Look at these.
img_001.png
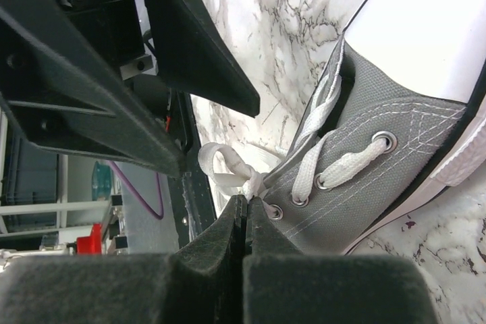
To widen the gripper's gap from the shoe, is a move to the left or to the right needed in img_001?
Left
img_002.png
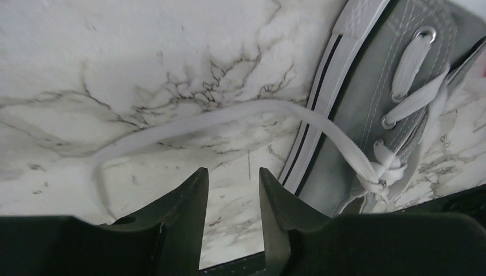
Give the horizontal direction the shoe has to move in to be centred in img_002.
Left
